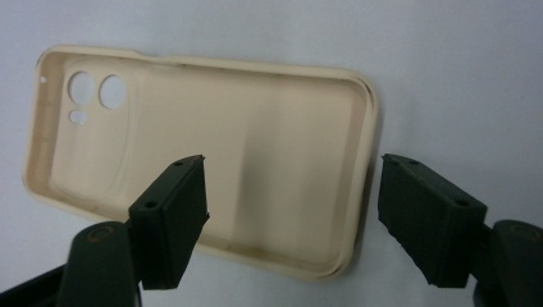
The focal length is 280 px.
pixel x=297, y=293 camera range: 11.9 centimeters.
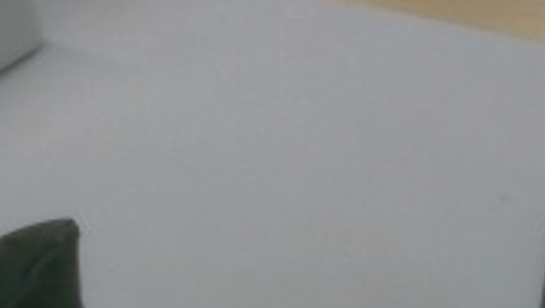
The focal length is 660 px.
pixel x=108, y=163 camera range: 34.1 centimeters.
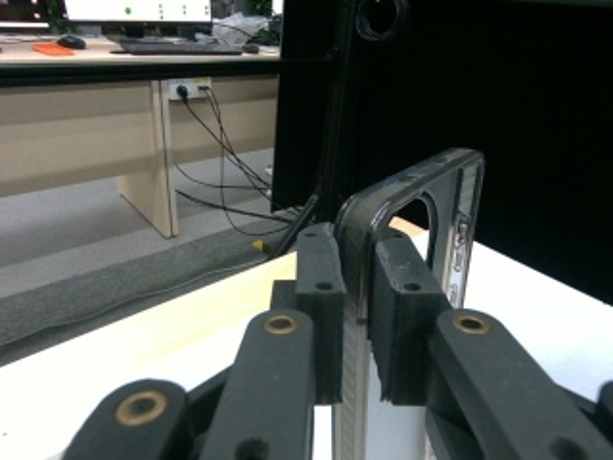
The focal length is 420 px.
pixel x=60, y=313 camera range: 141.0 centimeters.
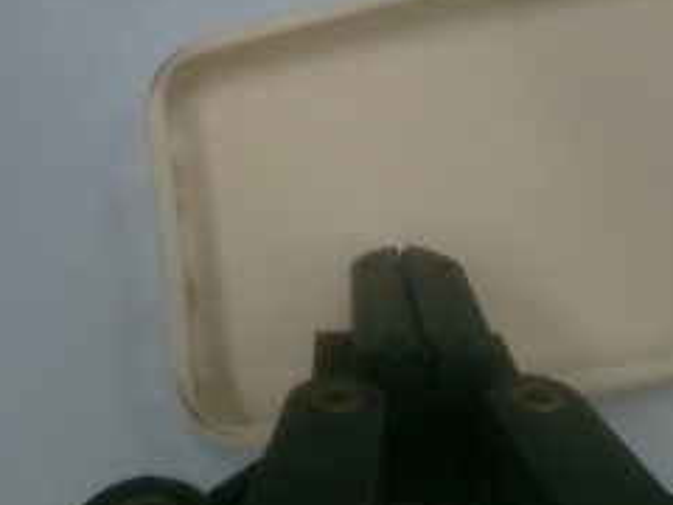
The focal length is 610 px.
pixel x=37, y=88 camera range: 13.7 centimeters.
